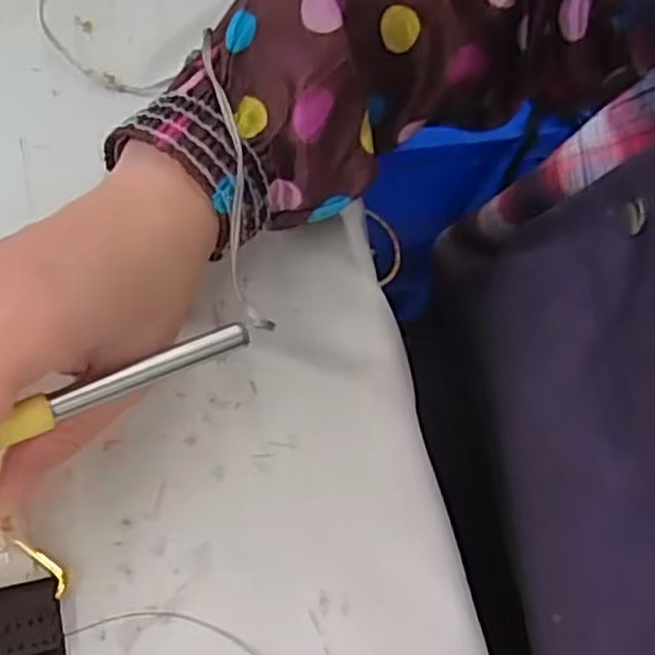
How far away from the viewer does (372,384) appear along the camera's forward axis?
0.294 meters

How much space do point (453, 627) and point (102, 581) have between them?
116 mm

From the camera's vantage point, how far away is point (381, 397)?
0.292 m

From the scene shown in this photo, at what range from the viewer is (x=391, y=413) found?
0.948 feet

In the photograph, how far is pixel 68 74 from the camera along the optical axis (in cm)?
34.3

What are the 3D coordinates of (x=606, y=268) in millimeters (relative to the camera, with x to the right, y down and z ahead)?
(87, -19, 271)

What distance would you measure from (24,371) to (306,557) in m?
0.121

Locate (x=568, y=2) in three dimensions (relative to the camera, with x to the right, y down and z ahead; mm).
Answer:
(82, -116, 292)

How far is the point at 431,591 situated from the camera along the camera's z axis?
26.4cm

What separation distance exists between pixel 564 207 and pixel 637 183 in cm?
2.7

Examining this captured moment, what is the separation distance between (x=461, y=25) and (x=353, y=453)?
0.534 feet

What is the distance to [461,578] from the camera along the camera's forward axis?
26.8 cm

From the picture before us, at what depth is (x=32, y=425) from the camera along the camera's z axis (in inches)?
8.20

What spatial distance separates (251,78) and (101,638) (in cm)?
19.4

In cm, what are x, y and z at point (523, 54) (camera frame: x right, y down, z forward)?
(7.5, -11.0, 32.6)

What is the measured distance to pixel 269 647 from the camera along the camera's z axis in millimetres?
253

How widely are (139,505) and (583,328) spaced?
0.162m

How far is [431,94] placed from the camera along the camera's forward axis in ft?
1.028
